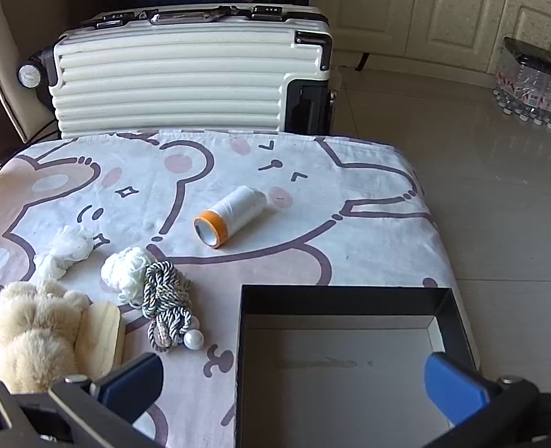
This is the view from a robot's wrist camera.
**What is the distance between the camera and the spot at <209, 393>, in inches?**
Close to 13.5 inches.

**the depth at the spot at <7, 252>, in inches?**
18.4 inches, roughly.

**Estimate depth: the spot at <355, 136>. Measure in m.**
Around 1.035 metres.

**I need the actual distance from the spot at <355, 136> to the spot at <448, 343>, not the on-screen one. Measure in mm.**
Straight line: 772 millimetres.

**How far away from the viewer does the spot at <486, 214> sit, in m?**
Approximately 0.823 metres.

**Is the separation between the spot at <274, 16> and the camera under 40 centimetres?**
Nope

